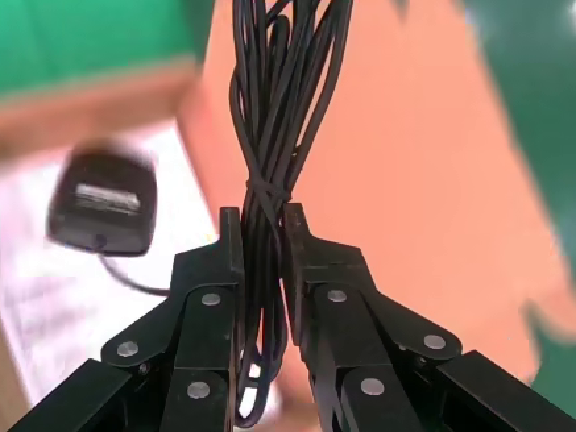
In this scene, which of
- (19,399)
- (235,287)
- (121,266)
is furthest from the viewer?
(121,266)

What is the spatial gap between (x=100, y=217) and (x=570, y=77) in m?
0.51

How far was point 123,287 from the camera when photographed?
14.48 inches

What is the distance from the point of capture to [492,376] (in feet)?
0.32

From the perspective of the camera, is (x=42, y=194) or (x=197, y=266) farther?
(x=42, y=194)

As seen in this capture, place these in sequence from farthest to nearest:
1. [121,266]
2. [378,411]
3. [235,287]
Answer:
[121,266] → [235,287] → [378,411]

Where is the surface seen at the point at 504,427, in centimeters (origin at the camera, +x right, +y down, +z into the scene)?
(3.1, 3.1, 8.7)

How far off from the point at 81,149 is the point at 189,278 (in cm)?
27.9

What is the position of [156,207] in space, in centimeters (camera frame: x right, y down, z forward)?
(-8.5, -0.5, 36.1)

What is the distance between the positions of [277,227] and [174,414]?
0.07 metres

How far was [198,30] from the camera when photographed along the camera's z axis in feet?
1.47

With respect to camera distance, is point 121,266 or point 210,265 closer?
point 210,265

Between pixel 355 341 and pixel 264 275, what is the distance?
0.167 feet

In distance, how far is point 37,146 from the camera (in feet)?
1.15

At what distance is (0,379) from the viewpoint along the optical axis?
1.033 feet

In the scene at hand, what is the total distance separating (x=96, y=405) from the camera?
0.276 feet

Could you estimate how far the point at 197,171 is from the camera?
405mm

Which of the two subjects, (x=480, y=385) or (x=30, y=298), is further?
(x=30, y=298)

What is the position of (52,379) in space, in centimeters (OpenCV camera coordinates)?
(-14.2, 9.9, 33.1)

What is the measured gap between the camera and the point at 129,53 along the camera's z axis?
16.20 inches

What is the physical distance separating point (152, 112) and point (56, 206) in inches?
3.86

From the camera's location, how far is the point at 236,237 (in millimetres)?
137

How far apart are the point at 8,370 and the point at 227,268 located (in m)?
0.26
